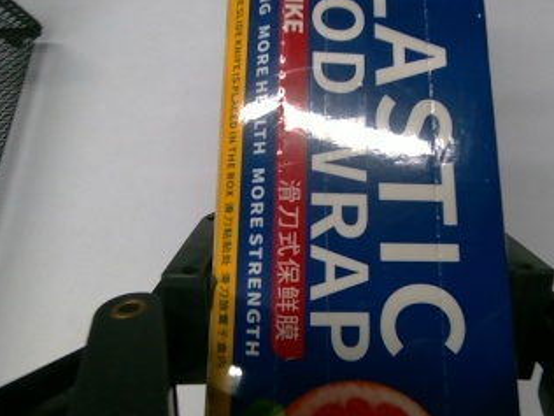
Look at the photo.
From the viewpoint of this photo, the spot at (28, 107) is 0.276 m away.
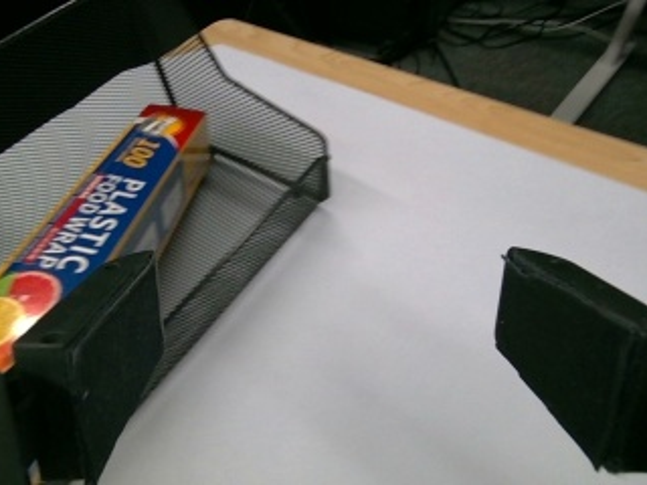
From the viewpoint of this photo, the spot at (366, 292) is 0.318 m away.
